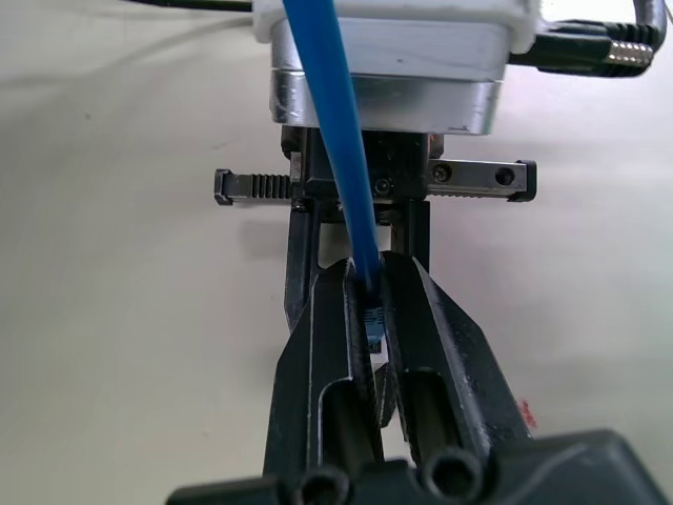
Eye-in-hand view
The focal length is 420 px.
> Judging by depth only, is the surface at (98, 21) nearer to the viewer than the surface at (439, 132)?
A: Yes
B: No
B
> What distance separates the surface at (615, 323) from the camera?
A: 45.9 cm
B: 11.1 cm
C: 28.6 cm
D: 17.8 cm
D
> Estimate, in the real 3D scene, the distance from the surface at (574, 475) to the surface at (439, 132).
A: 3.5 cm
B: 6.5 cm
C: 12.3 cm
B
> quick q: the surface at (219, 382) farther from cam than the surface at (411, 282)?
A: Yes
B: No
A
